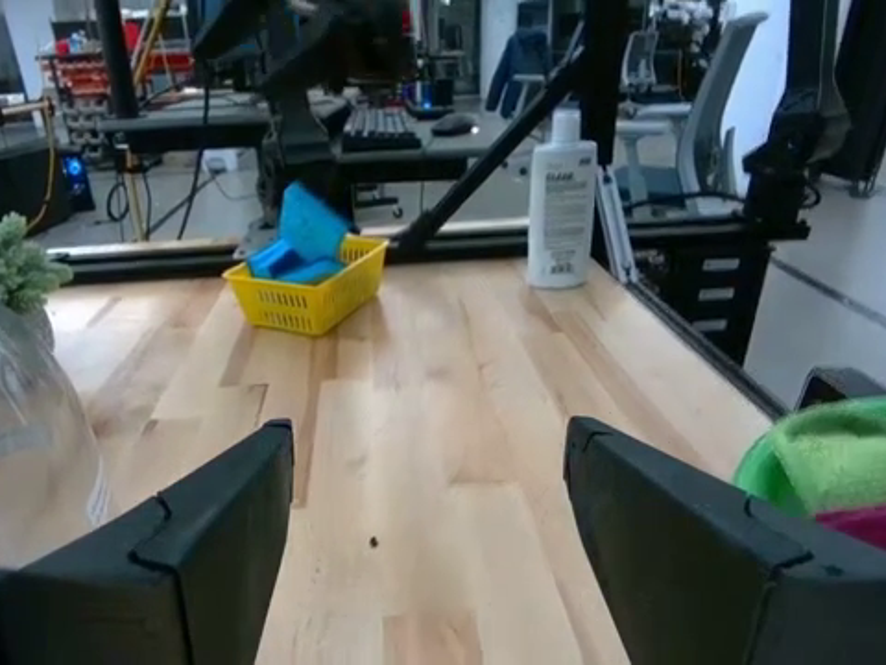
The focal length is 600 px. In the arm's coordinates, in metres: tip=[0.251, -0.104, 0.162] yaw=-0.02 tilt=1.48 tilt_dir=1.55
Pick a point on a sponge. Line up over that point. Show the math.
Sponge: pixel (855, 462)
Where the gripper would land: below the picture
Error right in the picture ≈ 0.109 m
Error up in the picture ≈ 0.031 m
Picture right, in the arm's axes = (cos(yaw), sin(yaw)) = (cos(-0.02), sin(-0.02)) = (1.000, -0.020)
Picture up, in the arm's axes = (-sin(yaw), cos(yaw)) = (0.020, 1.000)
Move = error right · picture right + error up · picture up = 0.109 · (1.000, -0.020) + 0.031 · (0.020, 1.000) = (0.110, 0.029) m
Target = tip + move = (0.251, -0.104) + (0.110, 0.029) = (0.361, -0.075) m
Length of the move = √(0.110² + 0.029²) = 0.114 m
Lined up before the move (within 0.02 m)? 0.114 ≥ 0.02, so no
